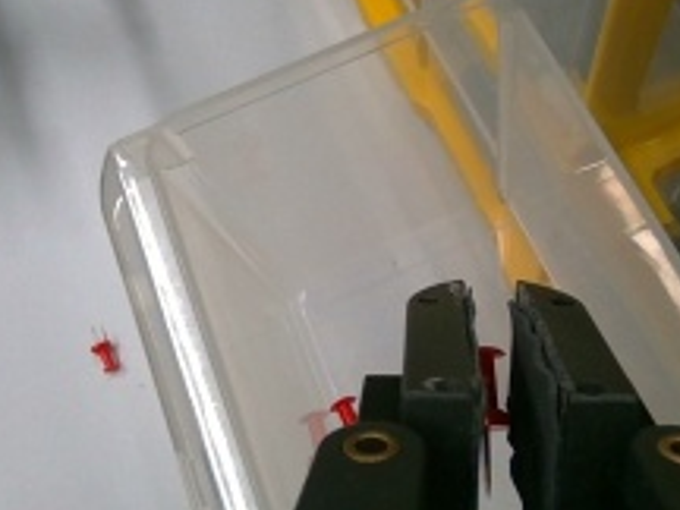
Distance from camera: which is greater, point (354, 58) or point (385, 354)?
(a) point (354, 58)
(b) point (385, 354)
(b) point (385, 354)
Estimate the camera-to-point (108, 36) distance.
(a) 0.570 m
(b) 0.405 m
(b) 0.405 m
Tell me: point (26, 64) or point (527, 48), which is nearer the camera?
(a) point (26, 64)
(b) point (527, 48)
(b) point (527, 48)
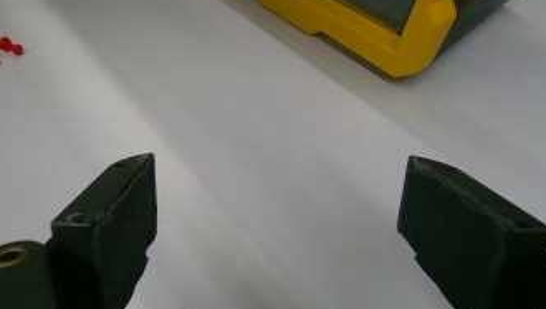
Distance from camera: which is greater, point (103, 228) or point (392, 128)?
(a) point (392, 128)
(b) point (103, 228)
(a) point (392, 128)
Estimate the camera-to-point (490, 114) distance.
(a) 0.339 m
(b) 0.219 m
(b) 0.219 m
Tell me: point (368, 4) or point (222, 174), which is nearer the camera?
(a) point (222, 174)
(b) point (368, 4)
(a) point (222, 174)
